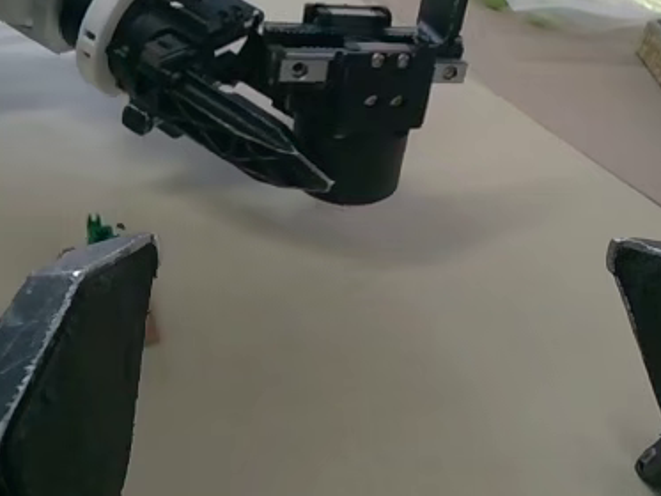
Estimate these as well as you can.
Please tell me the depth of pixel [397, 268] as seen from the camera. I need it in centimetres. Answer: 28.6cm.
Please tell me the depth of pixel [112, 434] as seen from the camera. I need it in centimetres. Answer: 8.2cm.
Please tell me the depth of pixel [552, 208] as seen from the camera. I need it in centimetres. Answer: 35.5cm.
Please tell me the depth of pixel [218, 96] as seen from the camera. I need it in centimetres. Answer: 26.8cm.
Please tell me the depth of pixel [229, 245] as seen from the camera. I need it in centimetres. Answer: 27.5cm.
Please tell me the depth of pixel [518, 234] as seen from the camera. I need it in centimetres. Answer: 32.6cm.
